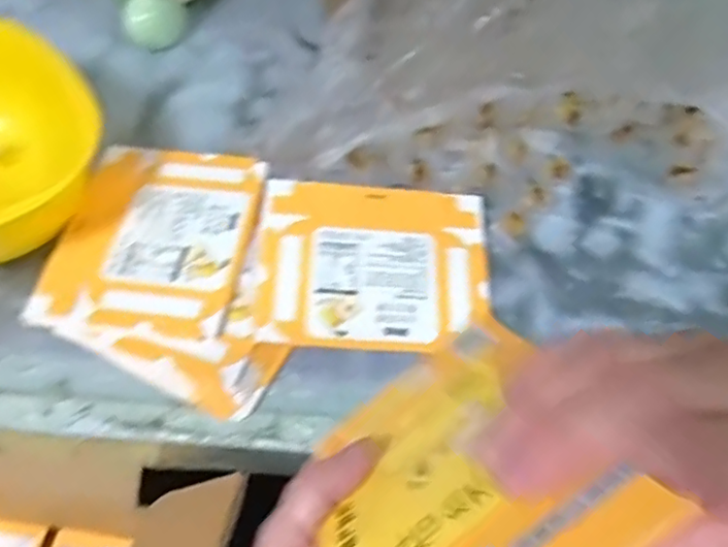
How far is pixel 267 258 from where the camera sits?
473mm

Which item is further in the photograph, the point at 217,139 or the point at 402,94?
the point at 217,139

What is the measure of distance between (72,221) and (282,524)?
0.343 metres

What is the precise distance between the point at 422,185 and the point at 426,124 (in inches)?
2.58

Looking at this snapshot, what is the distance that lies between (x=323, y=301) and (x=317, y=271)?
25mm

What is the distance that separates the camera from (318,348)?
0.450 m

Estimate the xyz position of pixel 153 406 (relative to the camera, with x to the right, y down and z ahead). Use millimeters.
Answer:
(-142, 89, 432)

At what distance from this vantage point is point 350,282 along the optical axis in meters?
0.470

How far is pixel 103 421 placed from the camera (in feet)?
1.398

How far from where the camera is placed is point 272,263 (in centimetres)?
47.1

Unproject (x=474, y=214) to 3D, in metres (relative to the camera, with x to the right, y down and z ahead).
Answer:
(0.088, -0.047, 0.510)

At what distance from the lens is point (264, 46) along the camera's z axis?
0.654 metres

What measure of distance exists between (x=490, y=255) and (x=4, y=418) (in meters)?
0.363

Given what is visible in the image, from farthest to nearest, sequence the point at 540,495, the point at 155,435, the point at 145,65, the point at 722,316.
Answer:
1. the point at 145,65
2. the point at 722,316
3. the point at 155,435
4. the point at 540,495

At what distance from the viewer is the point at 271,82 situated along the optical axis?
63.2 centimetres

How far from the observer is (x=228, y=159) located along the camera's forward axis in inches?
20.75

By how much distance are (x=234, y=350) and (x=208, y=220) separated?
111 mm

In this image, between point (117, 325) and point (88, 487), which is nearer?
point (117, 325)

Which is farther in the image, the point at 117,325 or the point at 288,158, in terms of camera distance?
the point at 288,158

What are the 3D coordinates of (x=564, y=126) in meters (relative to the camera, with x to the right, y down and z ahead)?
(0.172, -0.126, 0.548)

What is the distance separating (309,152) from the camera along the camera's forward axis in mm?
509

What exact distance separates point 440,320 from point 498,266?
69 millimetres

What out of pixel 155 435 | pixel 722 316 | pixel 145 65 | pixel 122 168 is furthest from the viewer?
pixel 145 65
